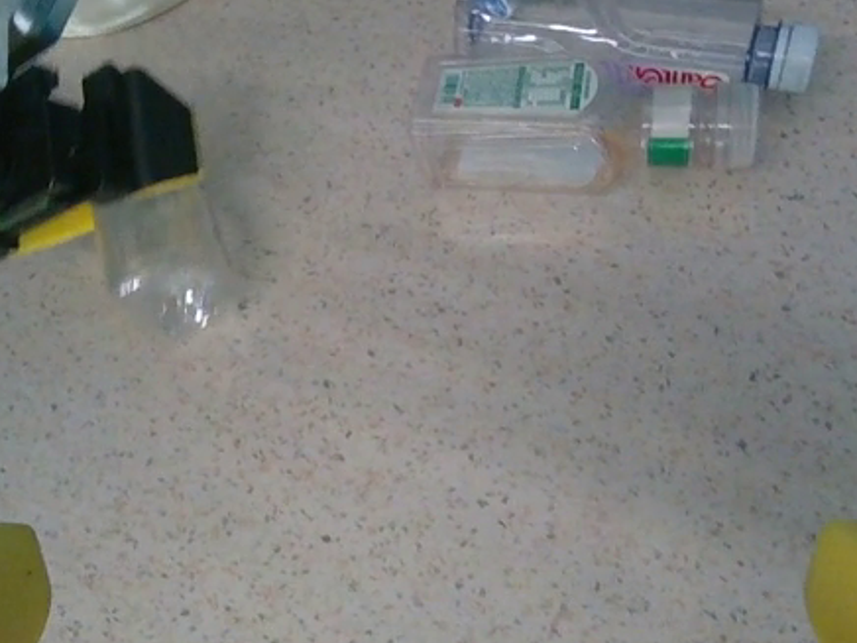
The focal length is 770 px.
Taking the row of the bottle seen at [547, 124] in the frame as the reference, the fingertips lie below it.
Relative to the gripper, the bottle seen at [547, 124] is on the right.
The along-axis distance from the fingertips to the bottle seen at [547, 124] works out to 282 millimetres.
